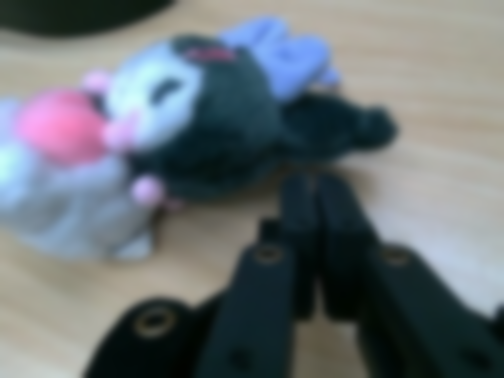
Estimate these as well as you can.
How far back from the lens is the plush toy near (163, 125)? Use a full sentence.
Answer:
The plush toy near (163, 125) has a depth from the camera of 101 mm.
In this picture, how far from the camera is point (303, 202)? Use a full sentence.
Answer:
The z-distance from the camera to point (303, 202) is 87 mm.
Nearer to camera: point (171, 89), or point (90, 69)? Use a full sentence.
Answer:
In the depth comparison of point (171, 89) and point (90, 69), the closer one is point (171, 89).
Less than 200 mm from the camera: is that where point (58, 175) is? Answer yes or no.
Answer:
Yes
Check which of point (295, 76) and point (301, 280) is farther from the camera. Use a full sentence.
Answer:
Of point (295, 76) and point (301, 280), the camera is farther from point (295, 76).
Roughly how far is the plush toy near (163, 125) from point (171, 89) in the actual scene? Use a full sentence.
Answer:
The direct distance between the plush toy near (163, 125) and point (171, 89) works out to 11 mm.
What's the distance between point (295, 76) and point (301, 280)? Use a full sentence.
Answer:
As the crow flies, point (295, 76) to point (301, 280) is 62 mm.
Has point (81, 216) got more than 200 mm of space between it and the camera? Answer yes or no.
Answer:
No
